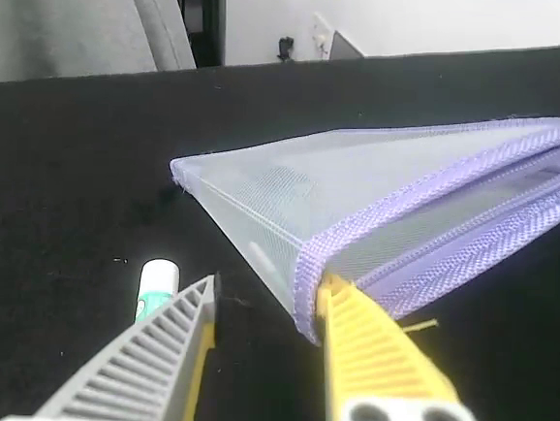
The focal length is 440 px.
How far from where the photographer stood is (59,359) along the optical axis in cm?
21.6

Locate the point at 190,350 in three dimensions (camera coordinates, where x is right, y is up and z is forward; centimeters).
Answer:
(-2.1, -3.2, 10.1)

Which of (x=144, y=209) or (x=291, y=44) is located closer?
(x=144, y=209)

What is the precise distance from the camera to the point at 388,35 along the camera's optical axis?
119.2 centimetres

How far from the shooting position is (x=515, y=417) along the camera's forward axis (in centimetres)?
21.5

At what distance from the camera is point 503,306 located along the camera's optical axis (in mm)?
261

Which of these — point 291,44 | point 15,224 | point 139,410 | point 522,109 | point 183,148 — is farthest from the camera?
point 291,44

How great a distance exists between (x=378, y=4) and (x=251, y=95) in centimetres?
95.9

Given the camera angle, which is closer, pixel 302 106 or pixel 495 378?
pixel 495 378

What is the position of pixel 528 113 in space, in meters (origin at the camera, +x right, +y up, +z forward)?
(0.228, 0.090, 0.412)

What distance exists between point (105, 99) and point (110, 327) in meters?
0.230

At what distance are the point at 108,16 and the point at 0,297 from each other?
0.426m

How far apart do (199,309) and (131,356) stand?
0.023 meters

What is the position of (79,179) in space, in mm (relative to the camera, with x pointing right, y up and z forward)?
(-142, 22, 309)

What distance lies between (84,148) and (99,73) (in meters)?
0.292

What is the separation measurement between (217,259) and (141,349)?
6.82 inches

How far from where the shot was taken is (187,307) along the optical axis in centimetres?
11.4

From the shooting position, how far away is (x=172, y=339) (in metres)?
0.100

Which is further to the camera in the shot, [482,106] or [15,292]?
[482,106]

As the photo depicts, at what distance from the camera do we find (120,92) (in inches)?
15.50

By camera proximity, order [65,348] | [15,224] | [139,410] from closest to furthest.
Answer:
[139,410], [65,348], [15,224]

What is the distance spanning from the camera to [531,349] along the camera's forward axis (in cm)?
24.2

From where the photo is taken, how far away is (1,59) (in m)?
0.510
